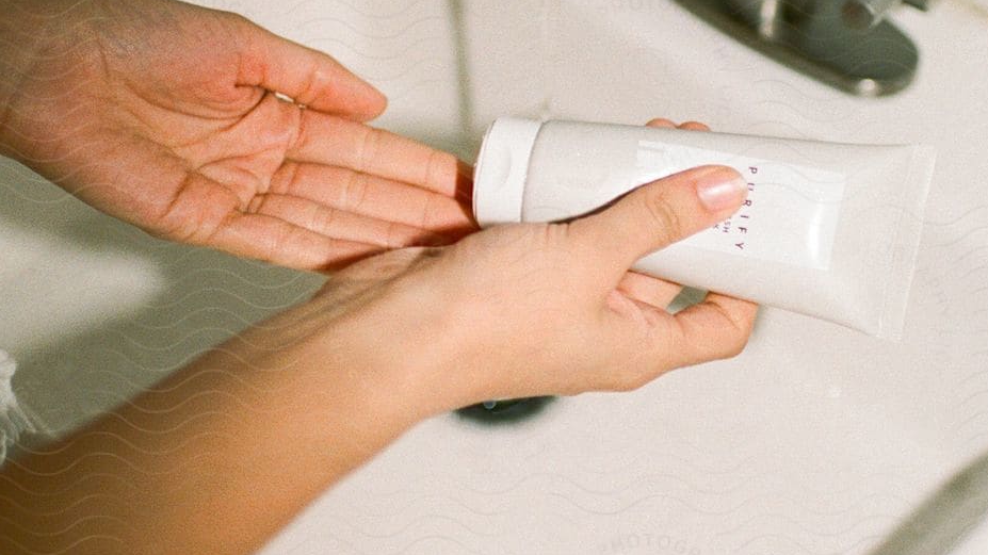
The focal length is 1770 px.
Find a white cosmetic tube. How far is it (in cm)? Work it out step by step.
Position in the image: (756, 249)
Endpoints: (479, 157), (917, 249)
Apparent size = sqrt((917 - 479)^2 + (249 - 157)^2) = 448 px
Real size ≈ 13.9 cm
Distance from the camera = focal length * real size / apparent size = 1770 * 13.9 / 448 = 54.9 cm
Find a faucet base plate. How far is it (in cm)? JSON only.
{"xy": [794, 46], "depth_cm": 65.4}
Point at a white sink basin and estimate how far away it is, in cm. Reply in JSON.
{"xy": [586, 492], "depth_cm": 65.3}
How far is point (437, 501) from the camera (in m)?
0.648
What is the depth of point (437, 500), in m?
0.648
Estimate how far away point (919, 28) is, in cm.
65.9
